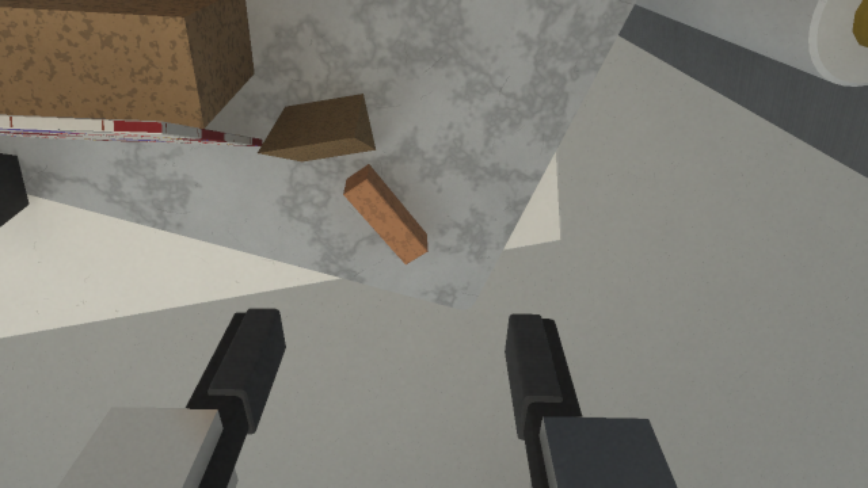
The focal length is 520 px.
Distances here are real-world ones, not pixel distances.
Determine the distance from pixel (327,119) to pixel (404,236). 101 millimeters
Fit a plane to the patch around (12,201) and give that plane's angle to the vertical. 0°
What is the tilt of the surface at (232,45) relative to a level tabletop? 90°
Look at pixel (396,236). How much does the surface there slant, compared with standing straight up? 90°
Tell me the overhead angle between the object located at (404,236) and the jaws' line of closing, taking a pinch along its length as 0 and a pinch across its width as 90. 55°
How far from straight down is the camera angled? 33°
